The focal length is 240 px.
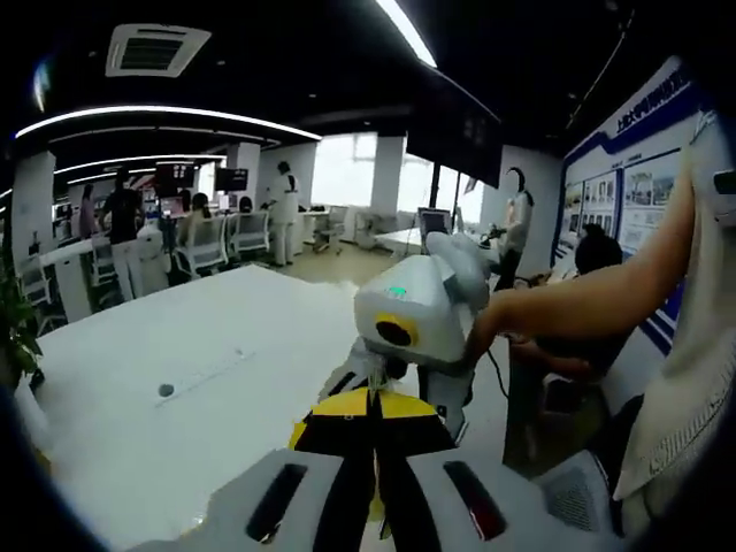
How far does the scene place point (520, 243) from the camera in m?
1.97

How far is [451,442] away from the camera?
0.06 meters

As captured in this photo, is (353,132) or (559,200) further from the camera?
(353,132)

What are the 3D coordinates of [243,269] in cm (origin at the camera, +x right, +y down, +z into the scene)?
(-63.1, -3.1, 106.9)

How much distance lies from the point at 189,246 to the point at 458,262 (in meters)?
2.69

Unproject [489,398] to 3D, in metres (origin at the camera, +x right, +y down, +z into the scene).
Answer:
(0.251, 0.264, 0.434)

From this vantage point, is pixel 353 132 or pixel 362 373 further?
pixel 353 132

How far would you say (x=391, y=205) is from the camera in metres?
4.94

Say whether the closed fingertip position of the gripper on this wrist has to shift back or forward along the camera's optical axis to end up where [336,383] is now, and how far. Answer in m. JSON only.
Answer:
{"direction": "forward", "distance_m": 0.049}

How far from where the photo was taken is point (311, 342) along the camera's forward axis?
0.60 metres

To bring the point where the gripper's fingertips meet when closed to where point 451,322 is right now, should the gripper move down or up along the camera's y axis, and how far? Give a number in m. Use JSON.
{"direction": "up", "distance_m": 0.025}

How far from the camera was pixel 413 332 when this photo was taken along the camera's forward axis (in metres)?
0.13

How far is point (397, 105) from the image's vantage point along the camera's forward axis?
3.39m

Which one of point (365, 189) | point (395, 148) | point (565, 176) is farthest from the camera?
point (365, 189)

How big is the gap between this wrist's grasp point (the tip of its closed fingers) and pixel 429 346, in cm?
3.8

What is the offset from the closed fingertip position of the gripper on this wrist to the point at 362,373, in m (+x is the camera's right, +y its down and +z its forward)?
(-0.005, 0.021, 0.046)

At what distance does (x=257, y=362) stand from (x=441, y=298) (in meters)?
0.50

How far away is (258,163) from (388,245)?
5452mm

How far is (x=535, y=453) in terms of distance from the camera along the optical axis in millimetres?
703

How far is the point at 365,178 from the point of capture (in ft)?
16.51

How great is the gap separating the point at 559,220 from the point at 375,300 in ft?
15.25

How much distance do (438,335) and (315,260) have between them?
412.3cm

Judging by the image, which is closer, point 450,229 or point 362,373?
point 362,373

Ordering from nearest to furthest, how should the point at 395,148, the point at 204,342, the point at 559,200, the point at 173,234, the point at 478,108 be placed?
the point at 204,342 → the point at 478,108 → the point at 173,234 → the point at 559,200 → the point at 395,148

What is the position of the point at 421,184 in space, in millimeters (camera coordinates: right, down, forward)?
(984, -1846, 4617)

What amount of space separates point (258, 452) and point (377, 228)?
4.80 meters

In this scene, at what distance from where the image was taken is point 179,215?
243.9cm
